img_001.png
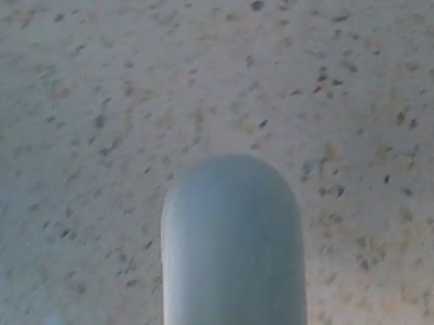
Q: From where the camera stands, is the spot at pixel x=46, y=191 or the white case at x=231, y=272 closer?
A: white case at x=231, y=272
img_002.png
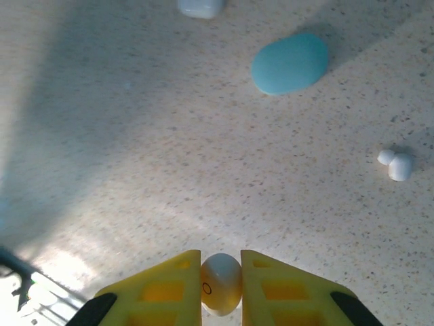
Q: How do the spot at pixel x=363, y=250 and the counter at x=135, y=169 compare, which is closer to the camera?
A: spot at pixel x=363, y=250
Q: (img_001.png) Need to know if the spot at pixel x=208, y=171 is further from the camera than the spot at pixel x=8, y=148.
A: No
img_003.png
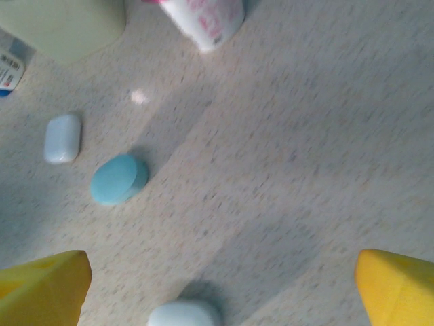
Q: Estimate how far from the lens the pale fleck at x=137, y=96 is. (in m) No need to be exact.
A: 0.31
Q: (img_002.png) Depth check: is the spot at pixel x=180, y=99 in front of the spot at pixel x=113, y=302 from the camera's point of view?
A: No
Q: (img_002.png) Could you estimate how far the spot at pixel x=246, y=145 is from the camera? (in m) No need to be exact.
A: 0.25
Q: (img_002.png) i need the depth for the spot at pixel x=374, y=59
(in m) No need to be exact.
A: 0.21
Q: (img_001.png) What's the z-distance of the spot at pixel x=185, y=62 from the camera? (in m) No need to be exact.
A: 0.18
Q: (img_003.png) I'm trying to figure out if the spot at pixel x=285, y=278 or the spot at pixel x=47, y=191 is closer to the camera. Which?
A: spot at pixel x=285, y=278
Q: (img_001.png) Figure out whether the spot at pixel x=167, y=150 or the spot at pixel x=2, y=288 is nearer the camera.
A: spot at pixel x=167, y=150
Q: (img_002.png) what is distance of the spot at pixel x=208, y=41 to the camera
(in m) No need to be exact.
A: 0.25
